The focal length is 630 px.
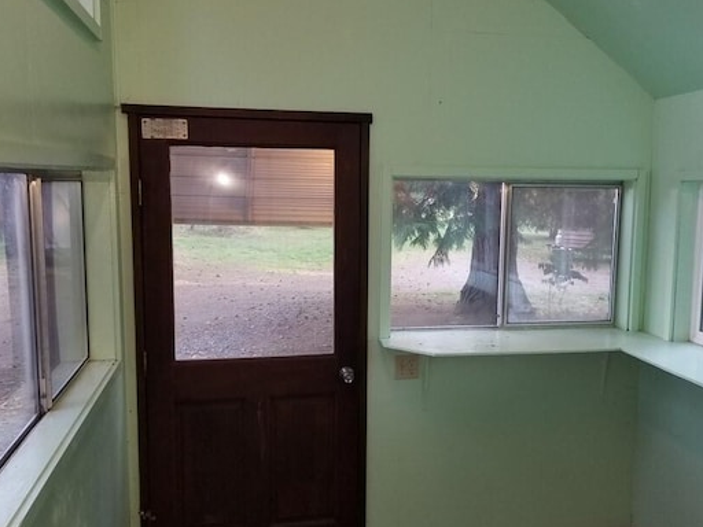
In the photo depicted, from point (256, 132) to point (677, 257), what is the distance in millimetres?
1908

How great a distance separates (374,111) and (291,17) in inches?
19.9

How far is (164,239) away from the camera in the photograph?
2612mm

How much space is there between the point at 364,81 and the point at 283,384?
1.36m

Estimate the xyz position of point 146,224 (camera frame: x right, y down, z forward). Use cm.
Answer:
(-84, -16, 259)

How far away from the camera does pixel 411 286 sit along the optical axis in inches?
114

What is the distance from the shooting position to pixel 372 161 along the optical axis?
271cm

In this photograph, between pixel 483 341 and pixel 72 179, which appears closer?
pixel 72 179

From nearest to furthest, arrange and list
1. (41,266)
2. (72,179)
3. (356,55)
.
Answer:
(41,266) < (72,179) < (356,55)

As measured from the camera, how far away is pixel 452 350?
2.62 m

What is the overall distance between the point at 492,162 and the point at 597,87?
600mm

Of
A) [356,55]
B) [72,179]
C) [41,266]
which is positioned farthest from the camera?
[356,55]

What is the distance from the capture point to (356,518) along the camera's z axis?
289 centimetres

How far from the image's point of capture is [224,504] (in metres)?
2.79

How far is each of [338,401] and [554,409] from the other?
1040 millimetres

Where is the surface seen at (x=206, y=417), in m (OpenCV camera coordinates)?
(-0.63, 0.67, 2.74)

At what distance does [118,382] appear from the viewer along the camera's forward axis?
252cm

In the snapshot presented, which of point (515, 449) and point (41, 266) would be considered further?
point (515, 449)

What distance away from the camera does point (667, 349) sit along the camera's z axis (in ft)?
8.72

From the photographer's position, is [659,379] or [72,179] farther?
[659,379]

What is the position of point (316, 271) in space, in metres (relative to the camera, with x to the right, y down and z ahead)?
(-0.15, 0.03, 2.75)

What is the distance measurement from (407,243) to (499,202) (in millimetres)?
470

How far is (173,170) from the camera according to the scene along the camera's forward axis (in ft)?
8.53
